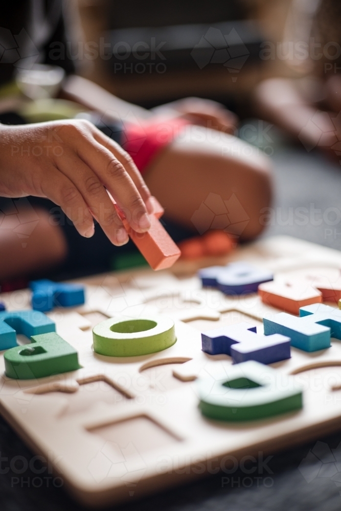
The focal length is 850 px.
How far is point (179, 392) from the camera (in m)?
0.45
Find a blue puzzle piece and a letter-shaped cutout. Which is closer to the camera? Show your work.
Blue puzzle piece: pixel (246, 344), depth ≈ 46.7 cm
Letter-shaped cutout: pixel (248, 394), depth ≈ 41.9 cm
Compare the depths: 41.9 < 46.7
Closer: letter-shaped cutout
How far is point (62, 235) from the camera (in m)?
0.70
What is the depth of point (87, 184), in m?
0.49
